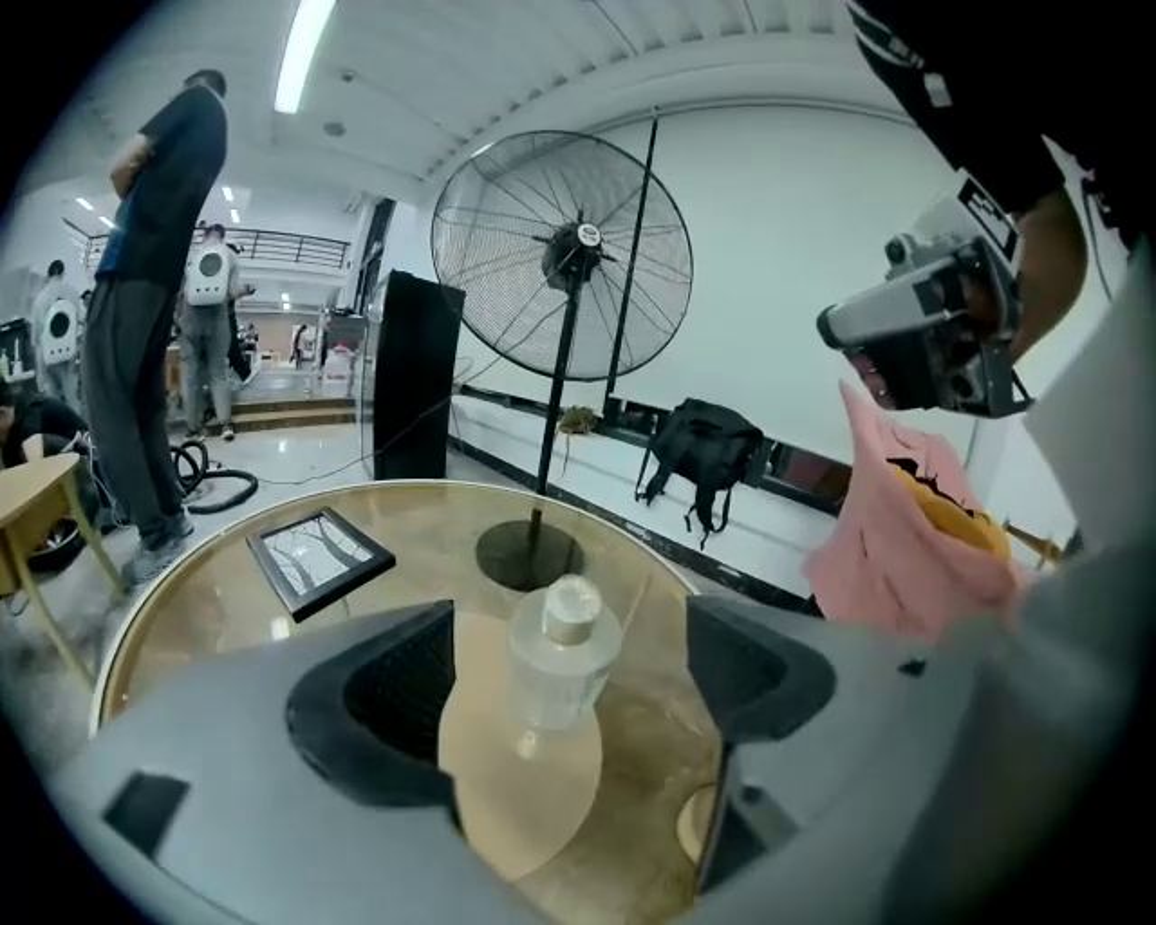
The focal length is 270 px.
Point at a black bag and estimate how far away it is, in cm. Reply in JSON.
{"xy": [703, 443], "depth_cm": 109.3}
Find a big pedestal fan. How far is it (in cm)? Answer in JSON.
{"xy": [562, 255], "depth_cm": 66.6}
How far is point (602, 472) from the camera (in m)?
1.438
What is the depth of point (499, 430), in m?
1.938
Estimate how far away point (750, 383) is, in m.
1.135
